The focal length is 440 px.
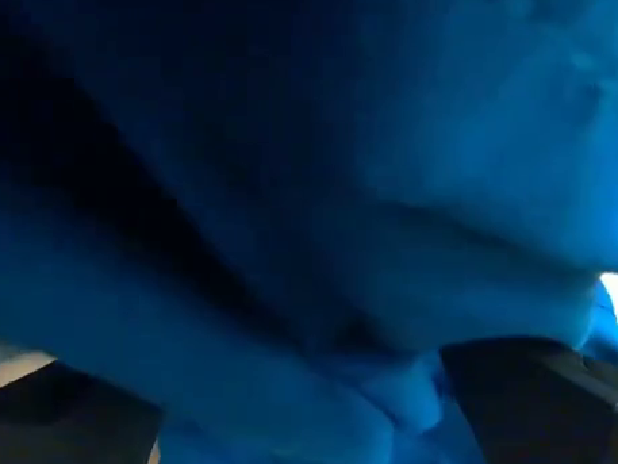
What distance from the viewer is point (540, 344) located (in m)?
0.08

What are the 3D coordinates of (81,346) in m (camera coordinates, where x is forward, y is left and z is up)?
(0.062, 0.034, -0.017)

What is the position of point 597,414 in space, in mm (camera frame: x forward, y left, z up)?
(64, -40, -26)

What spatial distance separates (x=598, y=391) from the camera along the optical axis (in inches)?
2.58

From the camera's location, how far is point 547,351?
79 mm

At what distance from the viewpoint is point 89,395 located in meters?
0.06

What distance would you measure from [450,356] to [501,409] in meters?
0.02

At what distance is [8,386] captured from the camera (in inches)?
2.27

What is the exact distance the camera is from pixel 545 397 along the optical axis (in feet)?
0.24

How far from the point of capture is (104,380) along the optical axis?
66 mm

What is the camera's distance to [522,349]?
0.263 ft

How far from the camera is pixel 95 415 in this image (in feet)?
0.20

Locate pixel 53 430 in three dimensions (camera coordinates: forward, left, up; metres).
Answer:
(0.051, 0.032, -0.025)

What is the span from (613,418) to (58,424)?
73 mm
